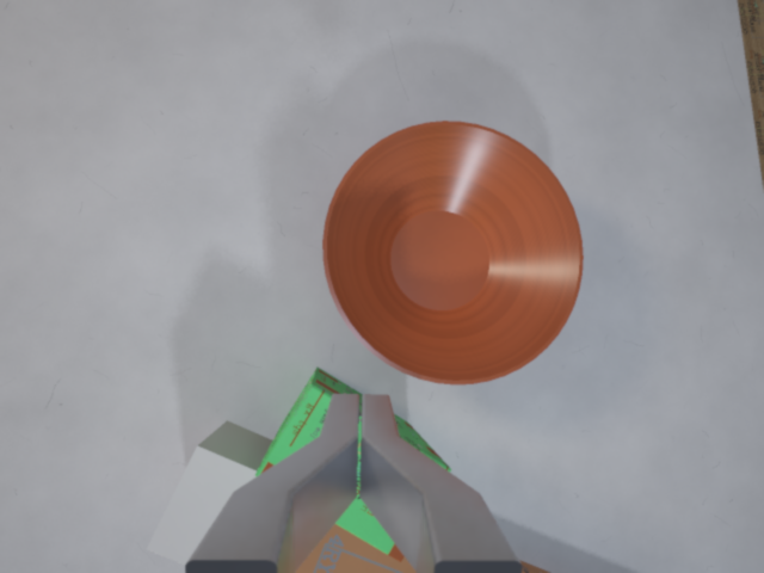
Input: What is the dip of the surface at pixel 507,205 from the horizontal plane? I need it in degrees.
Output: 42
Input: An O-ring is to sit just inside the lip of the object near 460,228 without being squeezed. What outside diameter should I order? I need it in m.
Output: 0.148
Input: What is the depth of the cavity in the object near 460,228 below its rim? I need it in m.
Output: 0.038
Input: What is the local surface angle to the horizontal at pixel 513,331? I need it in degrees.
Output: 43
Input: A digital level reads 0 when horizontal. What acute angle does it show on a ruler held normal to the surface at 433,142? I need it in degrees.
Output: 45
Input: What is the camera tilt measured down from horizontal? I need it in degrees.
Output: 81
